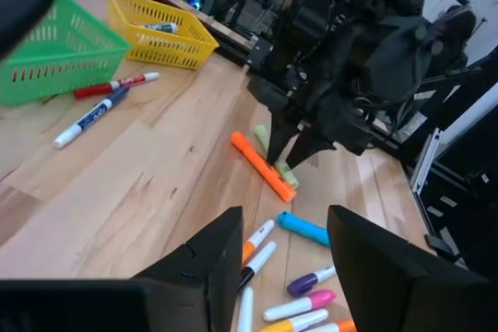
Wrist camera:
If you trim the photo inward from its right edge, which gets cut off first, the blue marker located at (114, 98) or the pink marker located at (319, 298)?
the pink marker
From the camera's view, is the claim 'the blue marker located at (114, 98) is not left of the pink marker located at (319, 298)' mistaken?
yes
